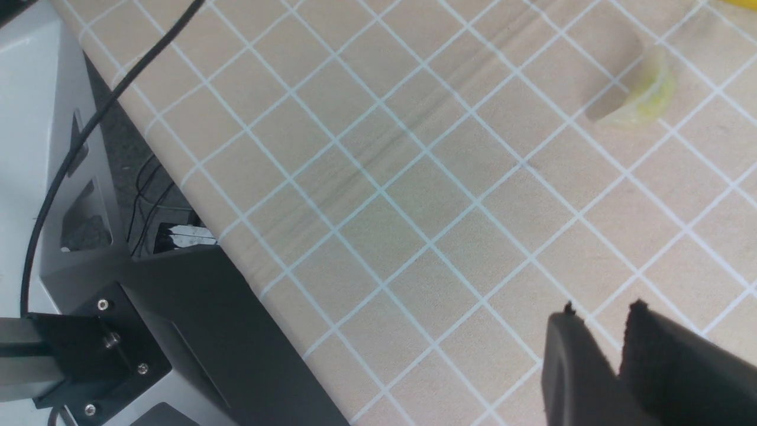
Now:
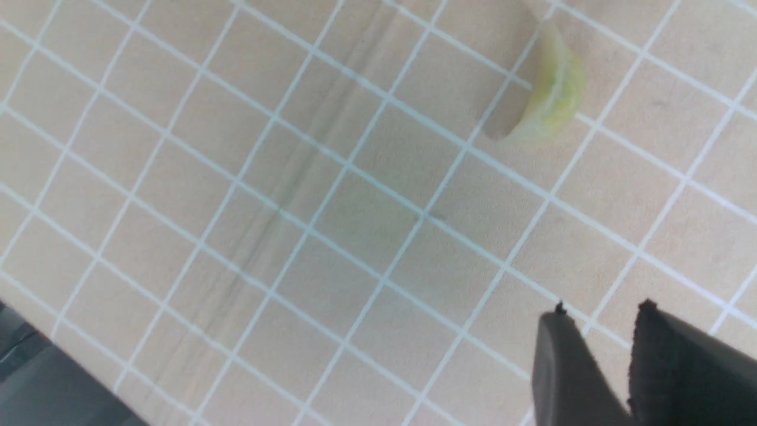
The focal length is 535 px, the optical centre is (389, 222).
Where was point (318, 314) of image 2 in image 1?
[415, 216]
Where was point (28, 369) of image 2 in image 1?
[87, 253]
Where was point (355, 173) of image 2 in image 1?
[475, 119]
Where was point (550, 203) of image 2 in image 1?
[625, 177]
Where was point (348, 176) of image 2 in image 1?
[468, 119]
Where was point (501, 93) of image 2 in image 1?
[604, 90]
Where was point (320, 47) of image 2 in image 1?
[473, 25]
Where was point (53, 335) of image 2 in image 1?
[186, 177]
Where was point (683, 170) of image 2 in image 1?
[733, 178]
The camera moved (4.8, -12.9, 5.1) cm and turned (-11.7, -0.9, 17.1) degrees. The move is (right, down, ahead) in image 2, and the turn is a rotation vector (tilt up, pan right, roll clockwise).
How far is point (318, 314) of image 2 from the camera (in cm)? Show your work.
Same point in image 1: (415, 216)
Lens distortion: small
Without the rotation = (415, 216) rotated by (11.7, 0.9, -17.1) degrees = (405, 98)
Parallax in y = 98 − 314 = -216 px
Pixels from centre = 98 − 222 = -124 px
Depth = (focal length × move down − pixels from centre × move ahead) ÷ parallax = (535 × (-12.9) − (-124) × 5.1) ÷ (-216) = (-6901.5 − (-632.4)) ÷ (-216) = -6269.1 ÷ (-216) = 29.0 cm
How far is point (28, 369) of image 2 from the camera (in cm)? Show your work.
Same point in image 1: (87, 253)
Lens distortion: small
Without the rotation = (87, 253) rotated by (11.7, 0.9, -17.1) degrees = (106, 230)
Parallax in y = 230 − 369 = -139 px
Pixels from centre = 230 − 222 = 8 px
Depth = (focal length × move down − pixels from centre × move ahead) ÷ parallax = (535 × (-12.9) − 8 × 5.1) ÷ (-139) = (-6901.5 − 40.8) ÷ (-139) = -6942.3 ÷ (-139) = 49.9 cm
